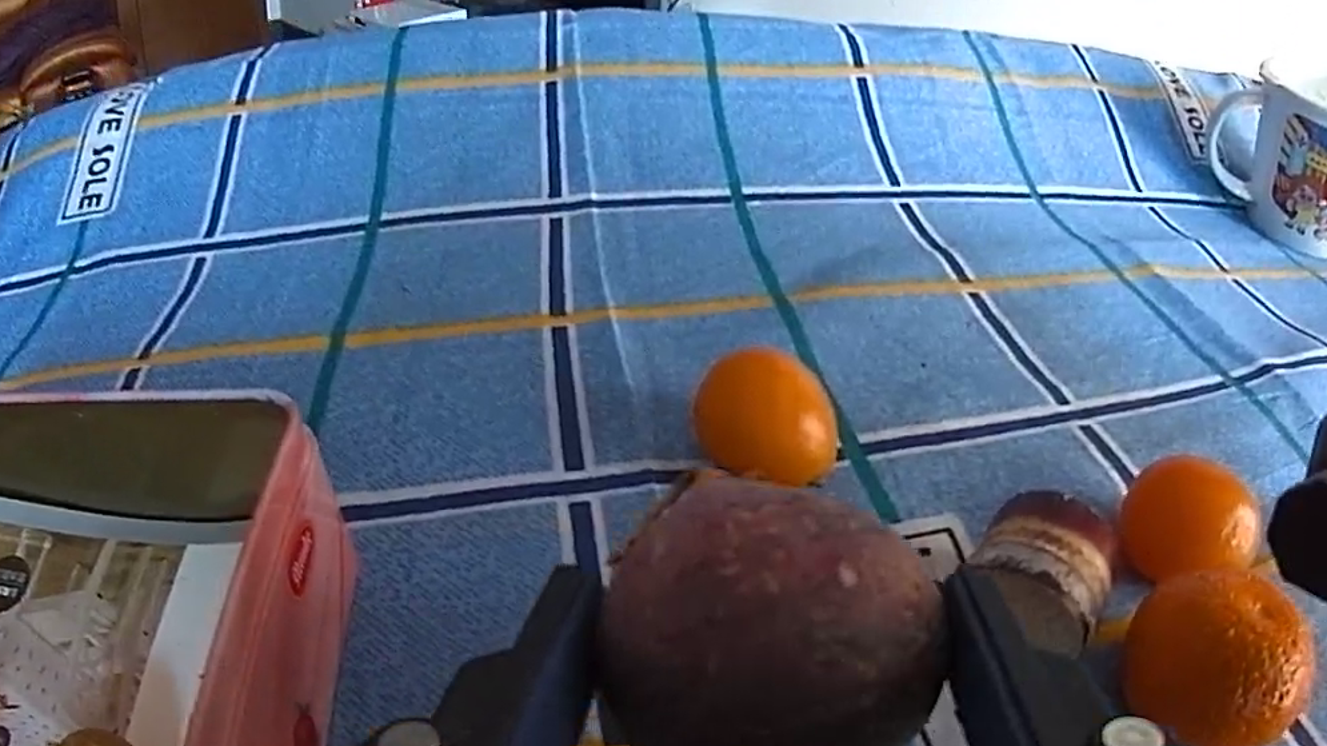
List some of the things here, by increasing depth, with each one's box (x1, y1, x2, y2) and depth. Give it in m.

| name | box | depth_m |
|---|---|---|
| orange fruit | [1118, 455, 1262, 582] | 0.184 |
| orange fruit | [692, 347, 838, 486] | 0.205 |

